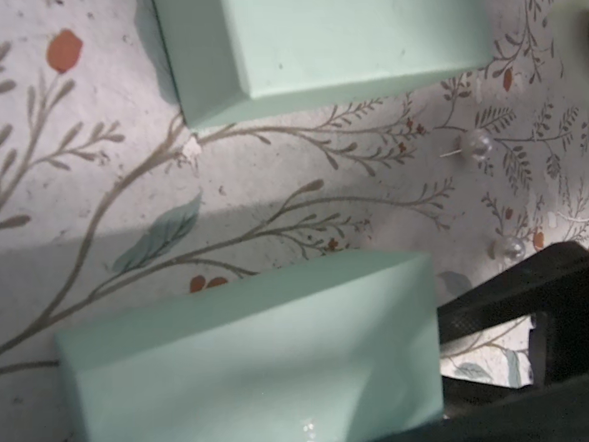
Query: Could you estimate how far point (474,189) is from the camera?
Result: Approximately 7.6 inches
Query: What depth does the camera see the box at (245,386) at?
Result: Approximately 3.2 inches
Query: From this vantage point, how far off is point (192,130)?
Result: Approximately 4.5 inches
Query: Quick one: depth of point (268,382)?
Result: Approximately 3.3 inches
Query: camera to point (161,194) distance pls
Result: Approximately 4.3 inches
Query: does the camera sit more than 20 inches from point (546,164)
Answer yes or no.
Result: No
